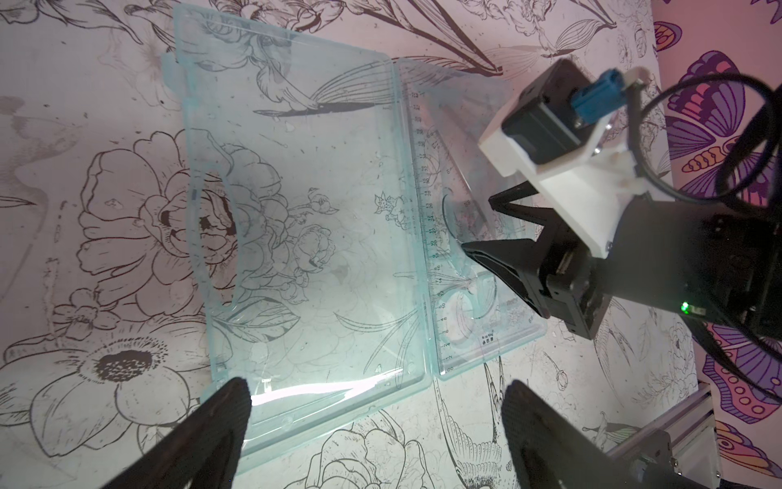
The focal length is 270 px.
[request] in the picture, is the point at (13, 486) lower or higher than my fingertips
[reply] lower
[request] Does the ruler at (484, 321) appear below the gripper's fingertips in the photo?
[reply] no
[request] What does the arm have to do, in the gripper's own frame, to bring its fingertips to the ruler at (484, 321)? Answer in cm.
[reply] 10.1 right / 9.5 down / 13.8 forward
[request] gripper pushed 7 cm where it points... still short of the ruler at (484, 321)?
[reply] yes
